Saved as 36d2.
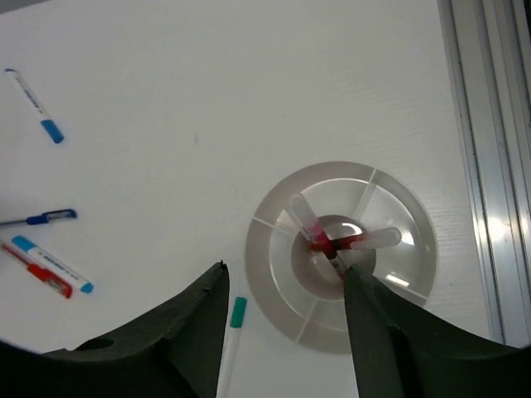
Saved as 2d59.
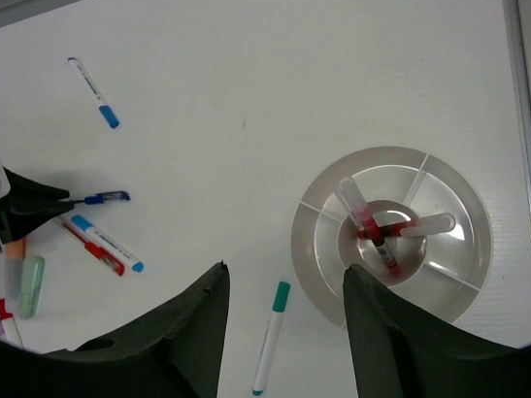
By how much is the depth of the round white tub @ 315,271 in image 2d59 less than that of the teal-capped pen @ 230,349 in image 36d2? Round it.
0.09 m
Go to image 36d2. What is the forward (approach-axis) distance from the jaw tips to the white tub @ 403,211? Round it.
about 0.11 m
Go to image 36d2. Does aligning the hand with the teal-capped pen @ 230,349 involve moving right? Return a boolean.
false
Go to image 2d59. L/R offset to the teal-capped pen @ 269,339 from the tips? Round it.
left 0.02 m
